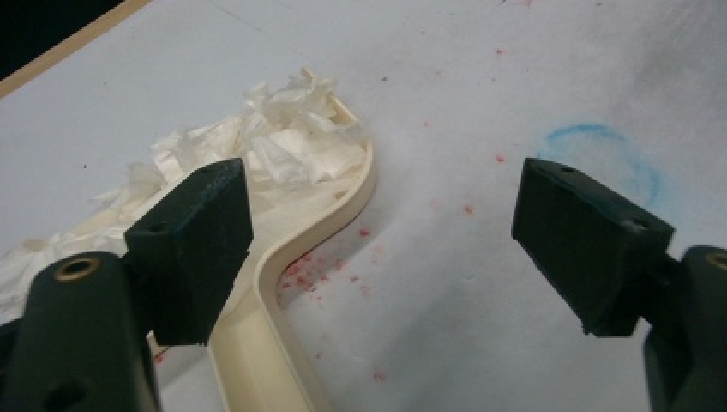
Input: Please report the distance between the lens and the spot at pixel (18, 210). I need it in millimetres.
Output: It's about 231 mm away.
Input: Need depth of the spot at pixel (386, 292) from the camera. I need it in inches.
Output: About 5.8 in from the camera.
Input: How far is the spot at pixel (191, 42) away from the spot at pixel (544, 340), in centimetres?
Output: They're about 30.8 cm apart.
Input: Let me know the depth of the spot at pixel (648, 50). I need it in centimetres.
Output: About 17.7 cm.
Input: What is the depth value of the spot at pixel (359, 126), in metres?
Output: Close to 0.166 m.
